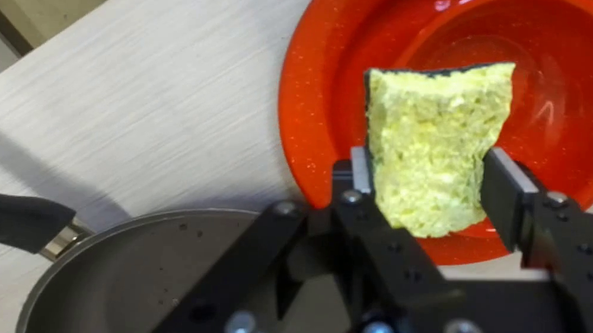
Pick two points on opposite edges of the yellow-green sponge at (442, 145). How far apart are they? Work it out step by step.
Physical size ~ 6.4 cm
Opposite edges: (439, 72), (446, 235)
Size in the image = sqrt((446 - 439)**2 + (235 - 72)**2) = 163 px
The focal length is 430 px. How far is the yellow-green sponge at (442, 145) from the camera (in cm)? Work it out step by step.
Depth = focal length * physical size / size in the image = 430 * 6.4 / 163 = 16.9 cm
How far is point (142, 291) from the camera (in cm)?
37.8
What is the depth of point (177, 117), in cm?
31.7
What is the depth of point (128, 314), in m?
0.388
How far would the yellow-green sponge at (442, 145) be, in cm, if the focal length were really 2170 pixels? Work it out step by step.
Depth = focal length * physical size / size in the image = 2170 * 6.4 / 163 = 85.2 cm
